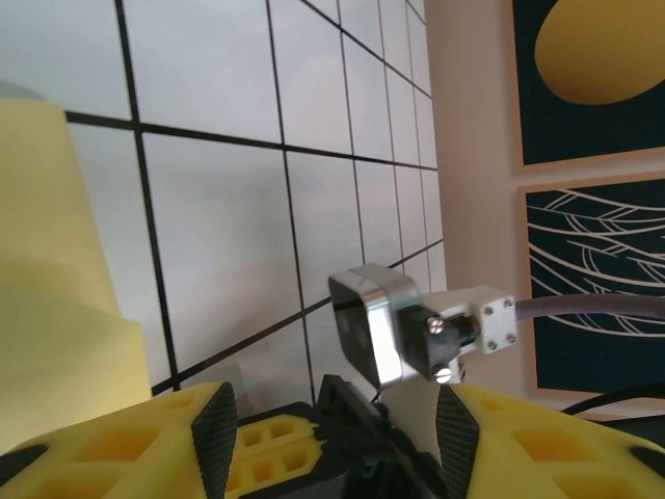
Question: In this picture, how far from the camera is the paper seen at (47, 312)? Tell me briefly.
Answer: I'd say 12.3 centimetres.

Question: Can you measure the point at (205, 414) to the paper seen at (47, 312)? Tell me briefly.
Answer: I'd say 8.0 centimetres.

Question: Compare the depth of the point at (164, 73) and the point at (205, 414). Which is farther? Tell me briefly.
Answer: My answer is the point at (164, 73).

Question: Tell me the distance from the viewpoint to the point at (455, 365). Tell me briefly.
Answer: Roughly 15.4 centimetres from the viewpoint.

